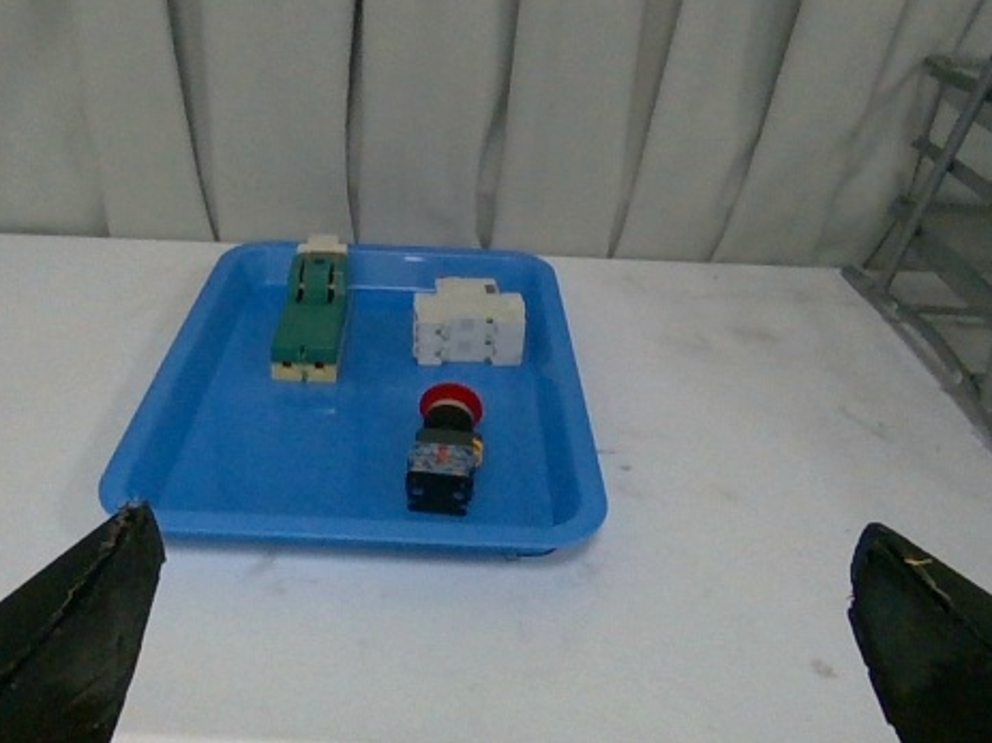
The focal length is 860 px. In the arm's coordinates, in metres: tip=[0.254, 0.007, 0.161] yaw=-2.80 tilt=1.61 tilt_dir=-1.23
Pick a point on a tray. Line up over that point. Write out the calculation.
Tray: at (211, 465)
Going straight down, the gripper lands: below the picture
Error right in the picture ~ -0.118 m
Error up in the picture ~ 0.331 m
Picture right, in the arm's axes = (cos(yaw), sin(yaw)) = (cos(-2.80), sin(-2.80)) = (-0.942, -0.335)
Picture up, in the arm's axes = (-sin(yaw), cos(yaw)) = (0.335, -0.942)
Move = error right * picture right + error up * picture up = -0.118 * (-0.942, -0.335) + 0.331 * (0.335, -0.942) = (0.222, -0.272) m
Target = tip + move = (0.254, 0.007) + (0.222, -0.272) = (0.476, -0.265) m
Distance to move = sqrt(0.222**2 + (-0.272)**2) = 0.351 m
Lined up before the move (within 0.02 m)? 0.351 >= 0.02, so no
